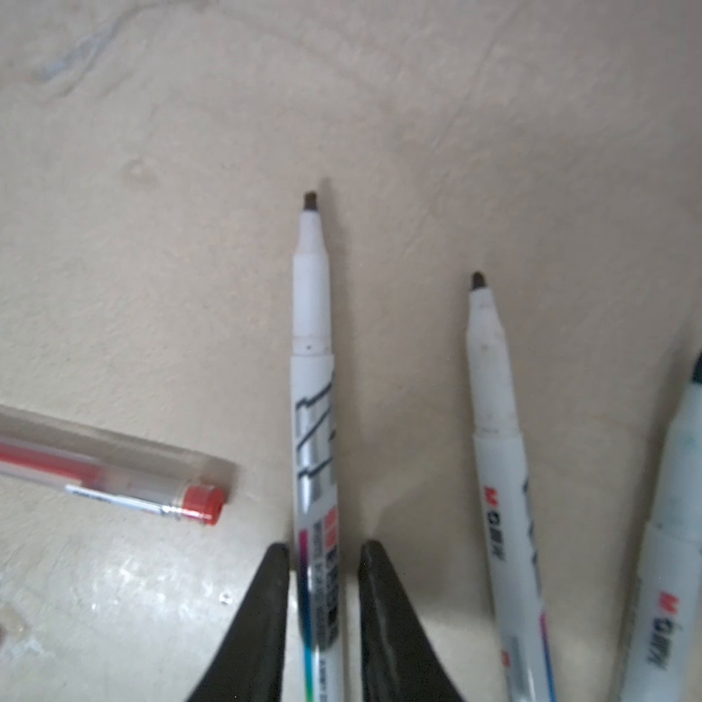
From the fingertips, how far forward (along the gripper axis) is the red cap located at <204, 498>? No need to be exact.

1 centimeter

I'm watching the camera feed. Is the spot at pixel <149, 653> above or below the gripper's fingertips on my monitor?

below

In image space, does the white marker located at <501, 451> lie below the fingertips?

no

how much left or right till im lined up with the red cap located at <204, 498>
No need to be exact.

left 3 centimeters

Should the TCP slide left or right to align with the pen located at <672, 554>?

right

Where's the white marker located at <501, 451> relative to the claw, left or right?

right

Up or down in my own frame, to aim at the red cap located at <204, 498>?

up

